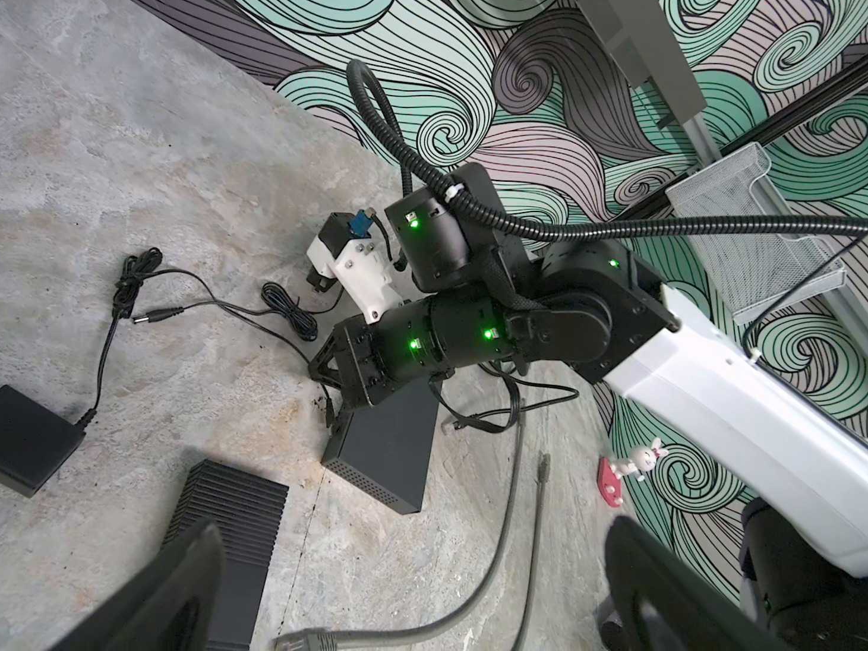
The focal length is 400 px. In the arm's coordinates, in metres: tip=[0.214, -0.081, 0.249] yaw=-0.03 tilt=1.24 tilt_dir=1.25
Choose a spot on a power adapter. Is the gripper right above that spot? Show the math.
Power adapter: pixel (12, 439)
Where the gripper would land: (146, 605)
Offset right in the picture ≈ -0.097 m
Offset up in the picture ≈ 0.066 m
Picture right, in the arm's axes = (cos(yaw), sin(yaw)) = (cos(-0.03), sin(-0.03)) = (1.000, -0.030)
Picture up, in the arm's axes = (-sin(yaw), cos(yaw)) = (0.030, 1.000)
Move = offset right × picture right + offset up × picture up = -0.097 × (1.000, -0.030) + 0.066 × (0.030, 1.000) = (-0.095, 0.069) m
Target = tip + move = (0.214, -0.081) + (-0.095, 0.069) = (0.119, -0.012) m
Length of the move = √((-0.095)² + 0.069²) = 0.117 m
Lined up (within 0.02 m)? 0.117 ≥ 0.02, so no
